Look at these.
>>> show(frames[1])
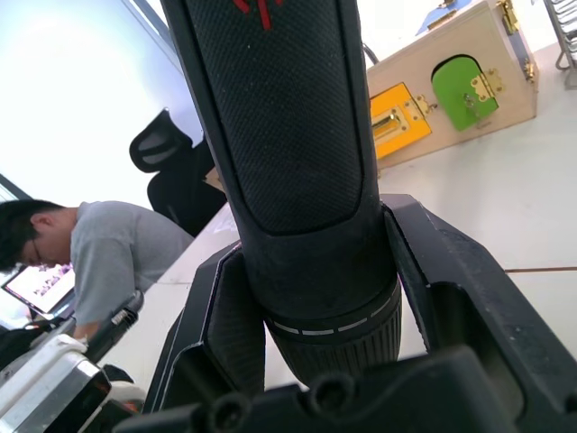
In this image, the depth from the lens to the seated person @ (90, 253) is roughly 897 millimetres.
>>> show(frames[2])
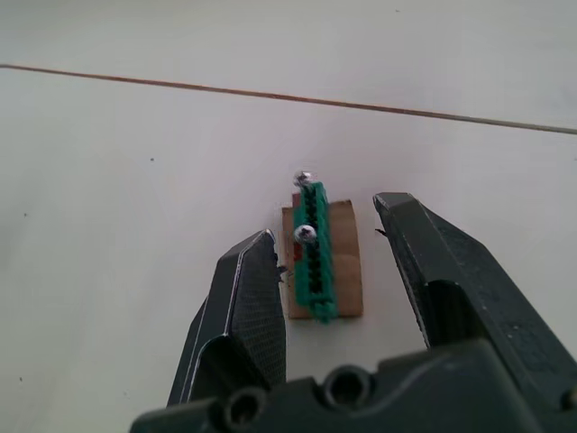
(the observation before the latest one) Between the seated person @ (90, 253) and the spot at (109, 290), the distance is 104 millimetres.
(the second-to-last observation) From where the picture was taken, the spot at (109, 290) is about 890 millimetres away.
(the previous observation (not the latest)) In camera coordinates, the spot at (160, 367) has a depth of 61 millimetres.
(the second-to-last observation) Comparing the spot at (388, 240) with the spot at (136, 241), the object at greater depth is the spot at (136, 241).
